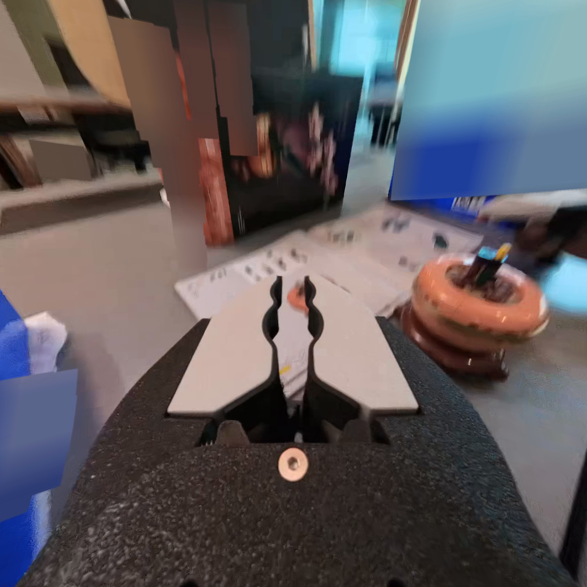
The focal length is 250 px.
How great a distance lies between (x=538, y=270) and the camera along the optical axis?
31.2cm

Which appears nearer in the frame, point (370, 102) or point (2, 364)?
point (2, 364)

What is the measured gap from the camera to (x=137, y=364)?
0.197 m

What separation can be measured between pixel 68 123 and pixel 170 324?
1.689 meters

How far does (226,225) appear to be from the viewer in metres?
0.323

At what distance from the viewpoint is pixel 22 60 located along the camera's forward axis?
3053 mm

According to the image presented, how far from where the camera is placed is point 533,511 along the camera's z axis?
137mm

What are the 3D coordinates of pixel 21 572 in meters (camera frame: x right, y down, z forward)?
(-0.116, 0.119, 0.105)

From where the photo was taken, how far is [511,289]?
0.550ft

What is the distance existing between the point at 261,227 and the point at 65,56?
8.192ft

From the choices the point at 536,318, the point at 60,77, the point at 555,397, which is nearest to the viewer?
the point at 536,318

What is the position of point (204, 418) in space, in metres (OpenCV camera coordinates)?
(-0.023, 0.032, 0.062)

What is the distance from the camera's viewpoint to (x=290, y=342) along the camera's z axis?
217 millimetres

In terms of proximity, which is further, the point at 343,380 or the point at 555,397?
the point at 555,397

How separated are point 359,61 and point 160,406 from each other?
624.2 centimetres

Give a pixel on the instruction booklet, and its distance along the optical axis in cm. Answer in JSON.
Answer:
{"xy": [333, 263], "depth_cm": 30.8}

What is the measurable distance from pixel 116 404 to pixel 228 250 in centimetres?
20.7

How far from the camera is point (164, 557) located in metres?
0.039
